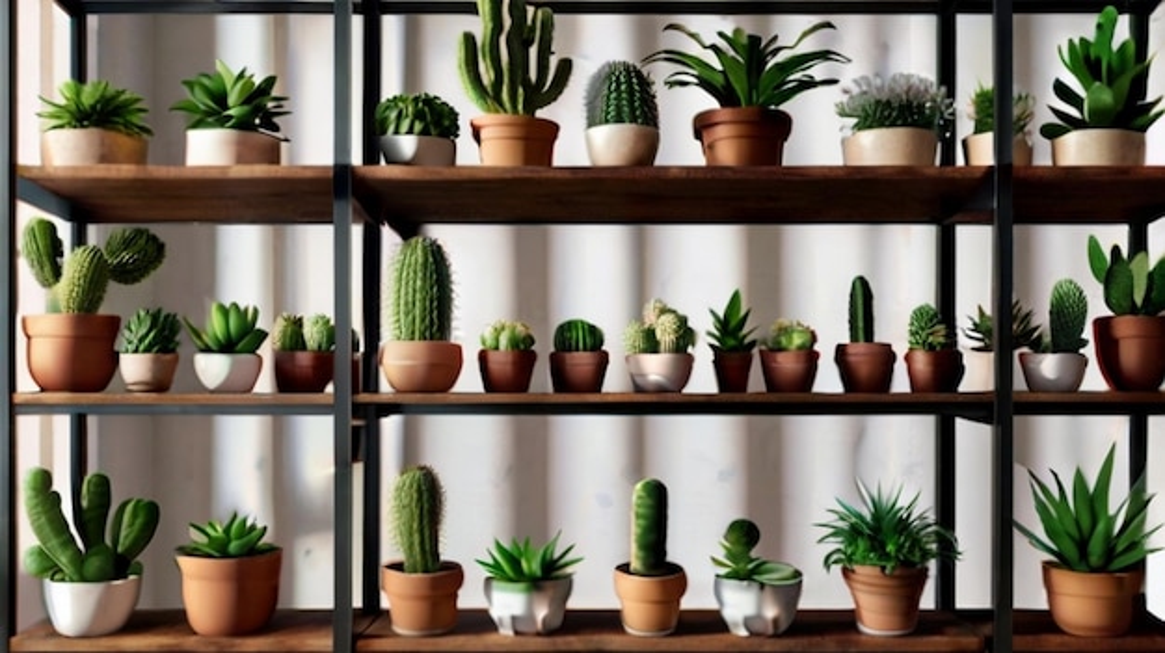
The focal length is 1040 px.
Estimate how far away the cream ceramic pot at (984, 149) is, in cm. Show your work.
Edges: (962, 149), (1032, 148)
Actual span ≈ 10.5 cm
Span in pixels = sqrt((1032 - 962)^2 + (149 - 148)^2) = 70 px
Depth = focal length * actual span / span in pixels = 1040 * 10.5 / 70 = 156.0 cm
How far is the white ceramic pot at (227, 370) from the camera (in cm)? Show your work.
Edges: (193, 368), (261, 370)
Actual span ≈ 10.3 cm
Span in pixels = sqrt((261 - 193)^2 + (370 - 368)^2) = 68 px
Depth = focal length * actual span / span in pixels = 1040 * 10.3 / 68 = 157.5 cm
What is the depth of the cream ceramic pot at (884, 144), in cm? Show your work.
Edges: (841, 145), (937, 146)
Actual span ≈ 14.4 cm
Span in pixels = sqrt((937 - 841)^2 + (146 - 145)^2) = 96 px
Depth = focal length * actual span / span in pixels = 1040 * 14.4 / 96 = 156.0 cm
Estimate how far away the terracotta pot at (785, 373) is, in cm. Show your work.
Edges: (761, 370), (817, 370)
Actual span ≈ 8.6 cm
Span in pixels = 817 - 761 = 56 px
Depth = focal length * actual span / span in pixels = 1040 * 8.6 / 56 = 159.7 cm
